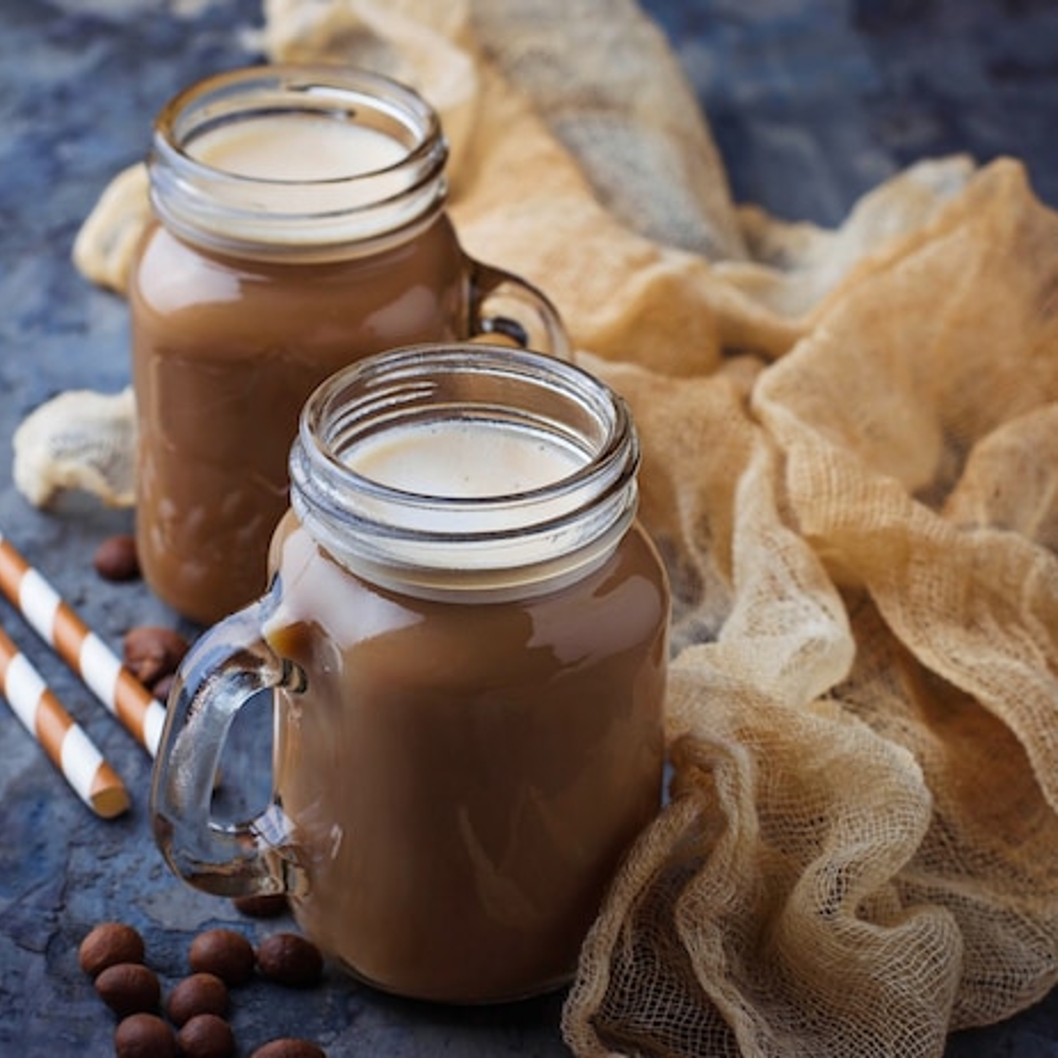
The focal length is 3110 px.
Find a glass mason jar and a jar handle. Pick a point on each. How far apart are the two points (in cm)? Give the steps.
Glass mason jar: at (439, 677), depth ≈ 60.2 cm
Jar handle: at (202, 757), depth ≈ 63.5 cm
Offset in the image plane ≈ 5.1 cm
Depth offset = 63.5 - 60.2 = 3.3 cm
Total distance = √(offset in the image plane² + depth offset²) = √(5.1² + 3.3²) = 6.1 cm
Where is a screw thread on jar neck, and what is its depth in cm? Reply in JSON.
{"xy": [465, 471], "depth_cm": 63.7}
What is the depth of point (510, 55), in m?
0.96
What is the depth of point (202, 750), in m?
0.64
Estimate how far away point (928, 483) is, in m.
0.80
